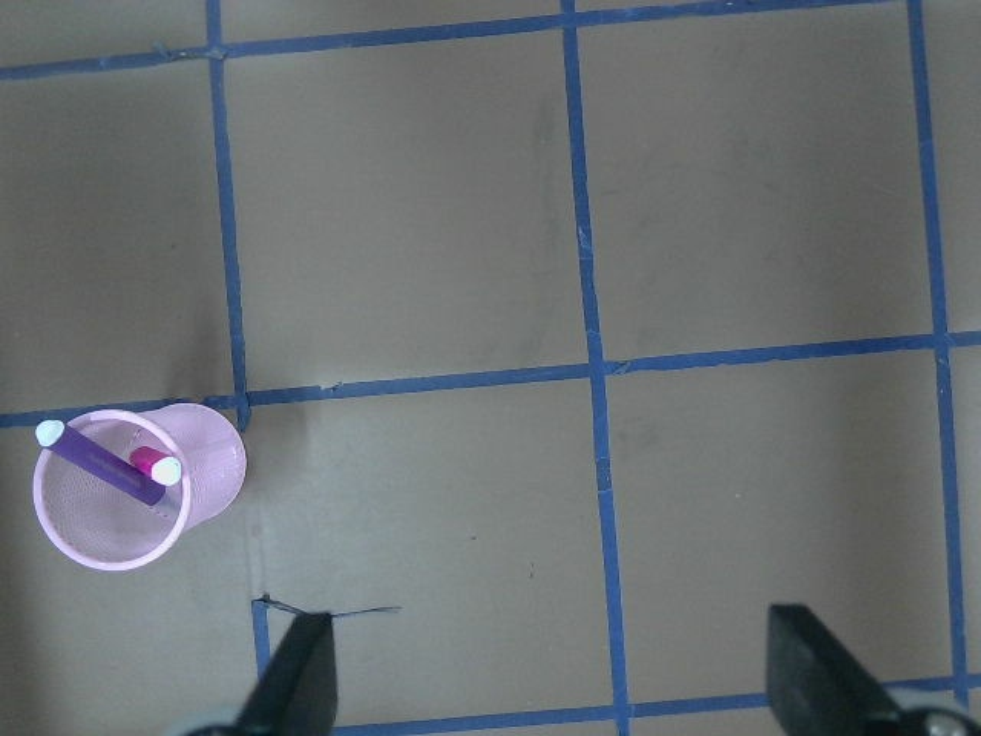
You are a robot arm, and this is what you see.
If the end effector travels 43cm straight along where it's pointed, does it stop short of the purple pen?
no

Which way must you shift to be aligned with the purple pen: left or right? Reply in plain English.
Relative to the end effector, the purple pen falls on the left.

